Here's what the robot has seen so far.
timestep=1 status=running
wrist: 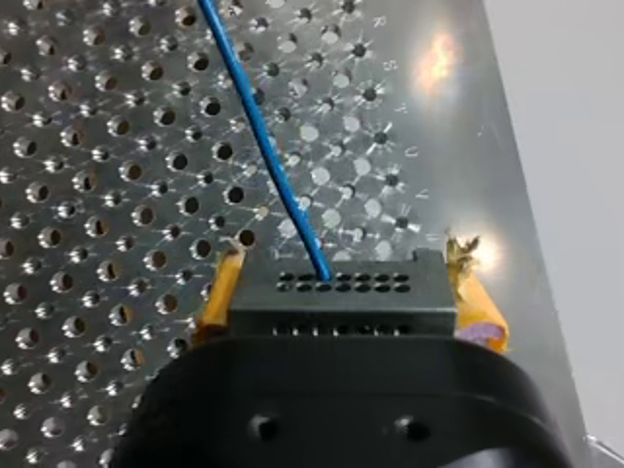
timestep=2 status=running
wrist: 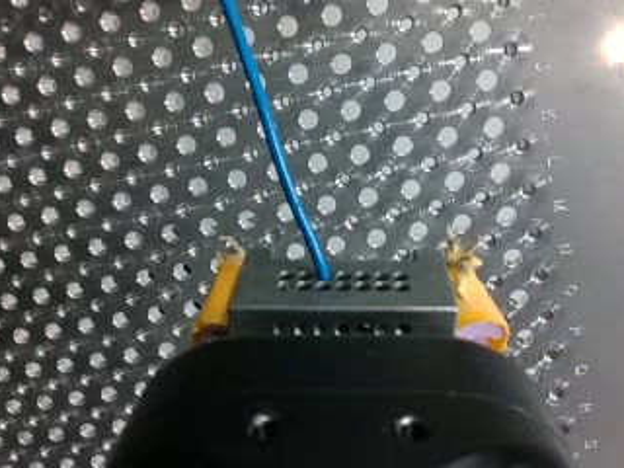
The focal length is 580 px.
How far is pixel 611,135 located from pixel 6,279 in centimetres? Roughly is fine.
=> 30 cm.
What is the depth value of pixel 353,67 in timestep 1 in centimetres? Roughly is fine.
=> 26 cm.
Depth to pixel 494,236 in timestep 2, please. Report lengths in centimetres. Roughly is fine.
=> 26 cm.
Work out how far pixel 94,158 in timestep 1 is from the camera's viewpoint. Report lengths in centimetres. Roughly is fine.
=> 26 cm.
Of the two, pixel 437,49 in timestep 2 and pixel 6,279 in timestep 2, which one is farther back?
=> Pixel 6,279 in timestep 2.
